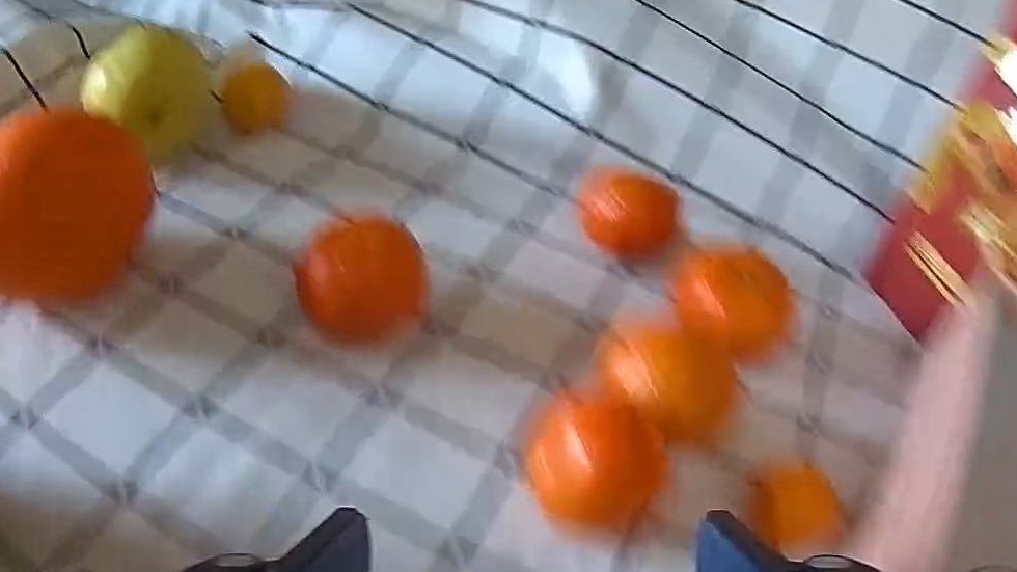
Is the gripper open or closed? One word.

Open

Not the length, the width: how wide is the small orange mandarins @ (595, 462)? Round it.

4 cm

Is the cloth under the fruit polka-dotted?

No, the cloth has a checked pattern of crossing grey lines.

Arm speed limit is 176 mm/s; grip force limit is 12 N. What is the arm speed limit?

176 mm/s

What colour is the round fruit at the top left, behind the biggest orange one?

It is yellow-green.

